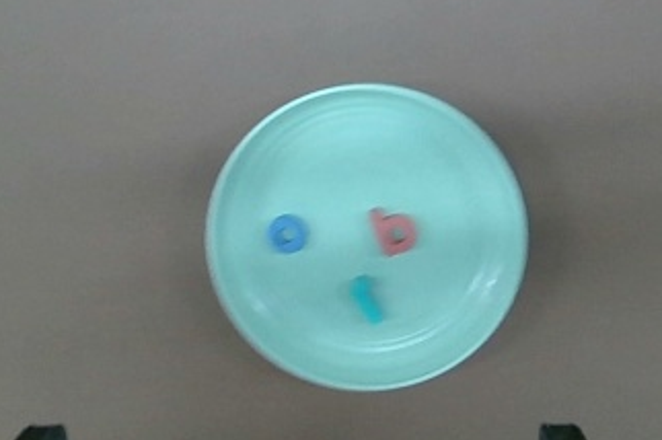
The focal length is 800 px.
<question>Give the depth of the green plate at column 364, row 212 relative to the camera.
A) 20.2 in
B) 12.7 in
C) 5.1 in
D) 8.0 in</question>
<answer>A)</answer>
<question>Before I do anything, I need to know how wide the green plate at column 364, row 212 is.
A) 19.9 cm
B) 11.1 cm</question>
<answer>A)</answer>
